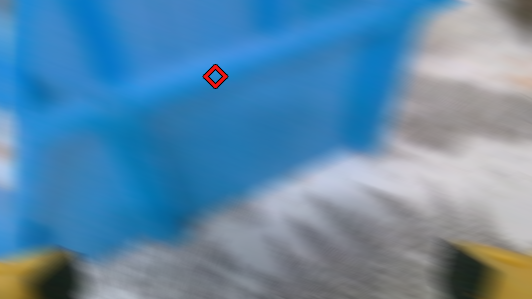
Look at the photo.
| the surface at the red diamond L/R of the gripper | left |
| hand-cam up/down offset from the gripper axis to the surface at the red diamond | 2.7 cm up |
